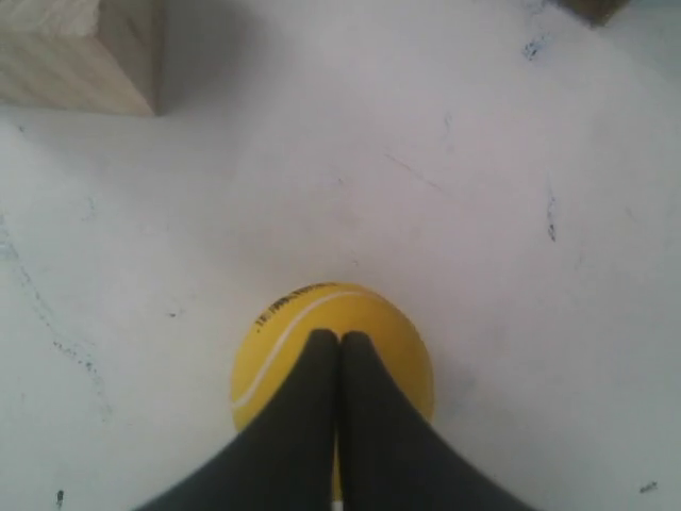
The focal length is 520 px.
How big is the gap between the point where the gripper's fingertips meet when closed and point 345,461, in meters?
0.030

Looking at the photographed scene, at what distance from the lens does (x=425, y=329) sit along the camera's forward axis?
0.631 ft

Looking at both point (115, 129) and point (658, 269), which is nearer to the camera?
point (115, 129)

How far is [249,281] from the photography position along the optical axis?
18.6 centimetres

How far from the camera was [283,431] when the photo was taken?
77mm

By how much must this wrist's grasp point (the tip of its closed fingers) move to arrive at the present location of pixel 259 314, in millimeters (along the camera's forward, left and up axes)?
(65, 28, 3)

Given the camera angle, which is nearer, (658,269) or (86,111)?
(86,111)

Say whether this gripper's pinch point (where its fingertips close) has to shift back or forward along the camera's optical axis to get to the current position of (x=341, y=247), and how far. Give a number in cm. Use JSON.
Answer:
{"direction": "forward", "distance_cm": 7.1}

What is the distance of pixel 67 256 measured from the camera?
0.588ft

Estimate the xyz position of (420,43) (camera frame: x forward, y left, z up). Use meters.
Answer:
(0.200, -0.031, 0.072)

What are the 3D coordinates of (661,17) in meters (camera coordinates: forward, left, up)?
(0.214, -0.130, 0.087)

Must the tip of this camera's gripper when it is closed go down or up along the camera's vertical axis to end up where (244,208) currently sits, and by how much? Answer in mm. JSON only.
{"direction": "up", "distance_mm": 41}

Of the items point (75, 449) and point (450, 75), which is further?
point (450, 75)

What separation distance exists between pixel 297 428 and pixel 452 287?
12.7 cm

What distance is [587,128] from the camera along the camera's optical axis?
0.206 metres

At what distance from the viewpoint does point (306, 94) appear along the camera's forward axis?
194 millimetres

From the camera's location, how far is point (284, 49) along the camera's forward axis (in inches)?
7.63

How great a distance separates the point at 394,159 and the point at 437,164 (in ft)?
0.055

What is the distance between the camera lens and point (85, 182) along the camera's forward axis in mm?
182

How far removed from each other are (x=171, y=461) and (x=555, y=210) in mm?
165

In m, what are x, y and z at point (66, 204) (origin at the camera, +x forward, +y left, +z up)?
(0.181, 0.093, 0.010)

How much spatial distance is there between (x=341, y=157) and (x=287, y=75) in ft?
0.117

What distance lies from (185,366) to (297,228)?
61mm

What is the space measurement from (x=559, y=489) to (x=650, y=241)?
3.93 inches

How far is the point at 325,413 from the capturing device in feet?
0.274
